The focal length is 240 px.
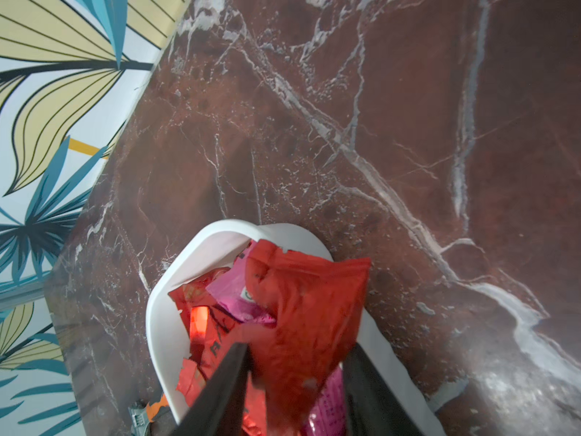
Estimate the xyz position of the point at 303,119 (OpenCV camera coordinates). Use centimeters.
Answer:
(0.9, -6.6, 17.4)

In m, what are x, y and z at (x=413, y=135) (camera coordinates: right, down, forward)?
(0.070, -0.044, 0.139)

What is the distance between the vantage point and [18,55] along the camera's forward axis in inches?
8.92

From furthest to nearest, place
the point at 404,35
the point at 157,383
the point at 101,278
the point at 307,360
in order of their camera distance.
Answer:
1. the point at 101,278
2. the point at 157,383
3. the point at 404,35
4. the point at 307,360

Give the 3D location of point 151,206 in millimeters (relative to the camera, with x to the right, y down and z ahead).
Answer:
(-165, -12, 293)

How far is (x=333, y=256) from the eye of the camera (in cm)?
17.4

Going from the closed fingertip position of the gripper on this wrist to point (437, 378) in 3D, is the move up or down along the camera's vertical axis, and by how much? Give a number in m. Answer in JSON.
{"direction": "down", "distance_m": 0.040}

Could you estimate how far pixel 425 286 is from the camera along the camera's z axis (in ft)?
0.47

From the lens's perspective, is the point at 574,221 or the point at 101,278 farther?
the point at 101,278

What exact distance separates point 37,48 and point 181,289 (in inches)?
10.05

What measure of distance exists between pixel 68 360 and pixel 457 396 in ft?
2.41

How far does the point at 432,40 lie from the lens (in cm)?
12.8

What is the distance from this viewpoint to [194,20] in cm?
22.1

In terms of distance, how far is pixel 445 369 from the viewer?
144 mm

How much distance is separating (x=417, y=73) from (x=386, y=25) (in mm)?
33

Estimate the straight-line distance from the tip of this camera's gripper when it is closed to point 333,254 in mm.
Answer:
87

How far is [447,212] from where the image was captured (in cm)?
13.4

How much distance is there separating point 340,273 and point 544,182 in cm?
11.0

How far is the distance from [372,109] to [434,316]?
0.398ft

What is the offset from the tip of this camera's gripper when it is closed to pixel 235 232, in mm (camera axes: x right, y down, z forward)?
(-32, -42, 39)

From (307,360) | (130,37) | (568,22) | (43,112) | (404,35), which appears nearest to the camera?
(307,360)

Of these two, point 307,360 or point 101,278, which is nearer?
point 307,360

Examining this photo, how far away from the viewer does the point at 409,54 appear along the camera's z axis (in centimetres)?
13.5

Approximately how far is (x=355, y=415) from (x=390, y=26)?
0.18 meters

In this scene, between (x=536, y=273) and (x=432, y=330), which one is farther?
(x=432, y=330)

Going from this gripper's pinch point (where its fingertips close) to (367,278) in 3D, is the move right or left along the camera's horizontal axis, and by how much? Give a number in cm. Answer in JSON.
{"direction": "right", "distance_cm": 2.4}

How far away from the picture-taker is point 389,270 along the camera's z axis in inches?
6.11
